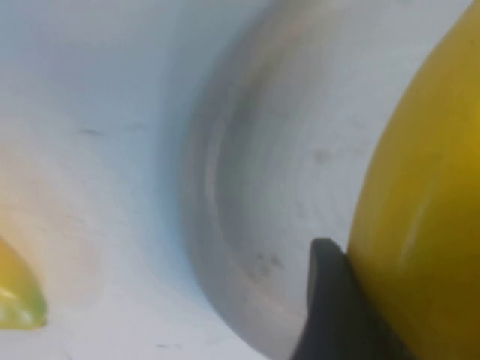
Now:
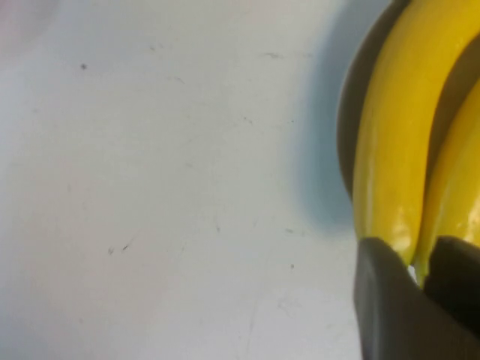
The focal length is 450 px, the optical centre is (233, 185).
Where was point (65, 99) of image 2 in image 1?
out of view
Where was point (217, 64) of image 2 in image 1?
[27, 151]
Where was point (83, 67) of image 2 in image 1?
out of view
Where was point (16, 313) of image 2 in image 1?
out of view
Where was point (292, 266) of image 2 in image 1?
out of view
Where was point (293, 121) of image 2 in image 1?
[151, 210]
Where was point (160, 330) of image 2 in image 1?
out of view
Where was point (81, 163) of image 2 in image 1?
out of view
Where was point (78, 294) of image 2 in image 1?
out of view
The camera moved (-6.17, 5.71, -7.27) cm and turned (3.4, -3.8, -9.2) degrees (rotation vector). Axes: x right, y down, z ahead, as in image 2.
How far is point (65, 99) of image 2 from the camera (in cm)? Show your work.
In image 1: out of view, so can't triangulate
Depth by eye ≈ 29.0 cm
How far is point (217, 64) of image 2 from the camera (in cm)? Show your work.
In image 1: (27, 151)
Lens distortion: small
Without the rotation = (27, 151) rotated by (-3.4, 3.8, 9.2) degrees = (68, 149)
Shift in x = 68 - 217 = -149 px
Pixels from centre = 68 - 233 = -165 px
Depth = (focal length · move right - pixels from centre · move ahead) / shift = (450 · (-6.17) - (-165) · (-7.27)) / (-149) = (-2776.5 - 1199.55) / (-149) = -3976.05 / (-149) = 26.7 cm
